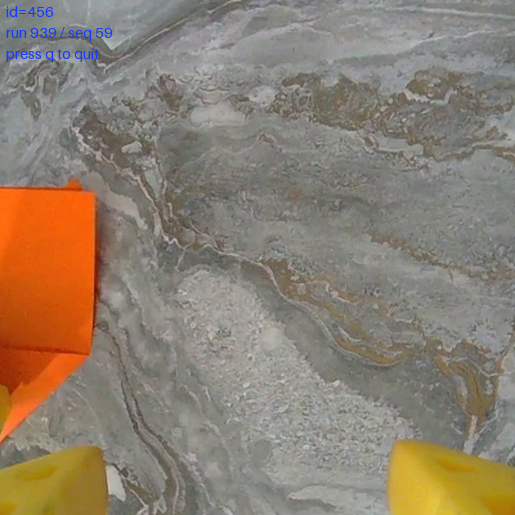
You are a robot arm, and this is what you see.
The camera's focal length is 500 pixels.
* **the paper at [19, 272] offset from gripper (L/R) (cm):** 14.2 left
